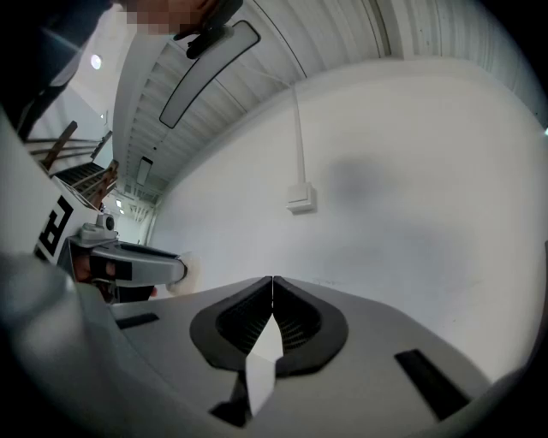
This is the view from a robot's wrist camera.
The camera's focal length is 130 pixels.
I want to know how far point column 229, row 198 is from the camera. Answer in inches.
28.2 inches

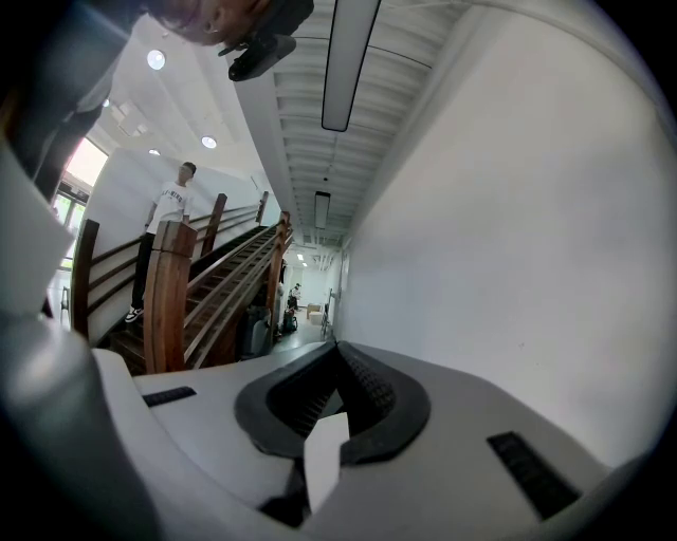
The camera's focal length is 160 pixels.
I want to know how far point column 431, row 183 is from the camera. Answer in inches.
28.7 inches

